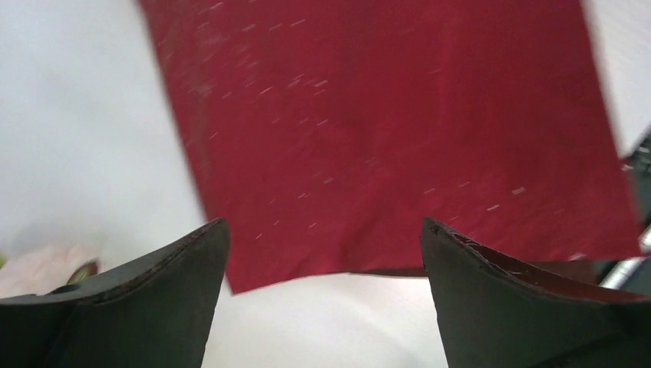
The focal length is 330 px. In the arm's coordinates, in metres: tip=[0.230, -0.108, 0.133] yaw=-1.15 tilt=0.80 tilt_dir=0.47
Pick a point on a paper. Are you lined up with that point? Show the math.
Paper: pixel (384, 130)
Spot straight below the gripper: (333, 194)
Gap right in the picture ≈ 0.042 m
Gap up in the picture ≈ 0.051 m
Picture right, in the arm's axes = (cos(yaw), sin(yaw)) = (cos(-1.15), sin(-1.15)) = (0.408, -0.913)
Picture up, in the arm's axes = (-sin(yaw), cos(yaw)) = (0.913, 0.408)
Move = gap right × picture right + gap up × picture up = 0.042 × (0.408, -0.913) + 0.051 × (0.913, 0.408) = (0.064, -0.018) m
Goal = tip + move = (0.230, -0.108) + (0.064, -0.018) = (0.294, -0.126) m
Distance to move = √(0.064² + (-0.018)²) = 0.066 m
Lined up (within 0.02 m)? 0.066 ≥ 0.02, so no
